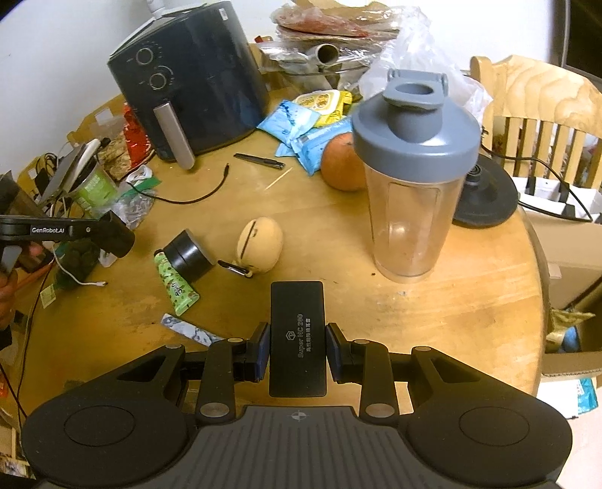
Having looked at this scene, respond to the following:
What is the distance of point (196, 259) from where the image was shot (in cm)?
28.1

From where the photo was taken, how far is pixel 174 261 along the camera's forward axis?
10.95 inches

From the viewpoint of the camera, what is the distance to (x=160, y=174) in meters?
0.44

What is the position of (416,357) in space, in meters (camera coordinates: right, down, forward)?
(0.036, 0.030, 0.082)

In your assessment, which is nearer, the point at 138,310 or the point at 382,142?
the point at 382,142

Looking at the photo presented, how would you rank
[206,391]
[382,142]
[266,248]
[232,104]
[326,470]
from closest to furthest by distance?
[326,470], [206,391], [382,142], [266,248], [232,104]

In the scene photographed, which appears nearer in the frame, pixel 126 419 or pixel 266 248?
pixel 126 419

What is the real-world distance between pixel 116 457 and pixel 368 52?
0.48 m

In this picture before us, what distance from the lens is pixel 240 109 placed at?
1.391ft

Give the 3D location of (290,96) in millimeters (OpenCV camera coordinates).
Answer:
(-29, -324, 471)

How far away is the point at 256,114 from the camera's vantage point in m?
0.45

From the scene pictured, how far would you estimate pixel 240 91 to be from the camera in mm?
401

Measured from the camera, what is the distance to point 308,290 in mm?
137

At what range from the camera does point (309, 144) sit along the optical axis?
37.4 cm

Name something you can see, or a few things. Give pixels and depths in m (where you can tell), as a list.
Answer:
- beige egg-shaped case (260, 245): 0.289 m
- wooden chair (538, 120)
- flat black box (298, 335): 0.127 m
- green tube (175, 284): 0.279 m
- black round case (188, 256): 0.279 m
- clear shaker bottle (412, 181)

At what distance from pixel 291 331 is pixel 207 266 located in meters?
0.20

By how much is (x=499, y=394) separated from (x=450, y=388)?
0.01 m

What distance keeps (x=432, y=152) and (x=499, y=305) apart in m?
0.21
